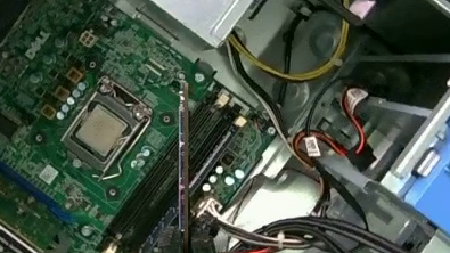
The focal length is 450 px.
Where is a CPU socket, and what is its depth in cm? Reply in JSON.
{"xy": [114, 116], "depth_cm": 36.2}
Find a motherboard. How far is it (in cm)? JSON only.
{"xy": [42, 176], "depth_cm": 37.0}
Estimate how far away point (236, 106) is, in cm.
35.1
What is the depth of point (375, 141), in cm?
37.5
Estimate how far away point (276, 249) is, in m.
0.315
